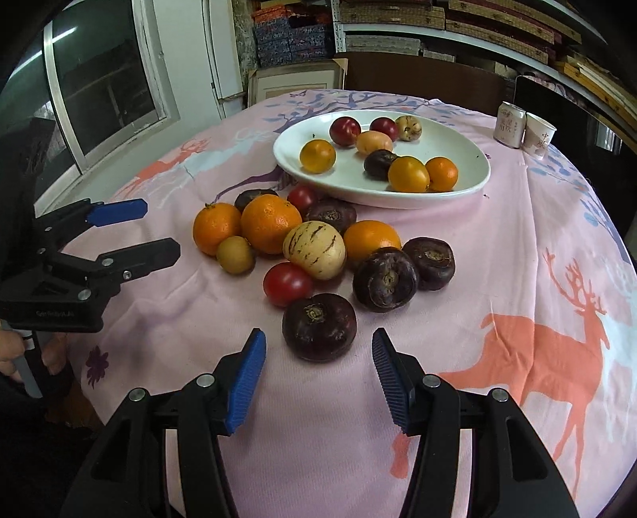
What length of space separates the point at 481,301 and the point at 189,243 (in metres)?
0.252

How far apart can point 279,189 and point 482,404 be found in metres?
0.259

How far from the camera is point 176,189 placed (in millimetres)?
283

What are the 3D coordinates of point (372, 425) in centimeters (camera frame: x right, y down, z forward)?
(2.6, 7.7, 10.4)

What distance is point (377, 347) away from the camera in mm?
113

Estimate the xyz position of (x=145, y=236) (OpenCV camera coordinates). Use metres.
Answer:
(-0.200, -0.040, 0.226)

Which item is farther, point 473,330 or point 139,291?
point 139,291

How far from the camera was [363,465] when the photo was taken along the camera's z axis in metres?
0.089

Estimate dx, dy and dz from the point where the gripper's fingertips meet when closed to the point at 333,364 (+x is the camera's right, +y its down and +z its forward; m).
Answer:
(0.006, 0.016, 0.001)

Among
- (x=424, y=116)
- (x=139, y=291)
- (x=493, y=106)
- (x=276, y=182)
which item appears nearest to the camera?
(x=139, y=291)

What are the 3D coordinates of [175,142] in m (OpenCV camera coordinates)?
(-0.817, -0.724, 1.063)

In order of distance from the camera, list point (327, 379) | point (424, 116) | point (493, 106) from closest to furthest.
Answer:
point (327, 379), point (424, 116), point (493, 106)

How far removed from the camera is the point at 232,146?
0.349m

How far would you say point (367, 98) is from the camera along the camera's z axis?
1.716 ft

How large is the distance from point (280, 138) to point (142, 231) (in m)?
0.204

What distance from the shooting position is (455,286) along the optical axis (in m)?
0.158

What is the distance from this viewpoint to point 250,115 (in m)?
0.478

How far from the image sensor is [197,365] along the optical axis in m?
0.125

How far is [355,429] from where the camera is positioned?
0.340ft

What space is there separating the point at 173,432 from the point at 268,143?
0.382 m

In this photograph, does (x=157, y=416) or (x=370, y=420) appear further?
(x=370, y=420)

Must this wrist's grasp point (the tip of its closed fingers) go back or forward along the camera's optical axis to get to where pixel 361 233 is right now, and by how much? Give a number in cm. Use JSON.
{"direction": "forward", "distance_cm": 2.9}

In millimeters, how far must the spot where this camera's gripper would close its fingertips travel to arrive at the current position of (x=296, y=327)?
16

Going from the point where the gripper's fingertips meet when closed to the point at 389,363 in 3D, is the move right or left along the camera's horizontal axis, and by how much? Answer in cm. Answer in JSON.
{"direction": "right", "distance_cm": 2.7}

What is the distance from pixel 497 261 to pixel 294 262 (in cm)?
16.7

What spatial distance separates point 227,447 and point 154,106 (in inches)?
61.31
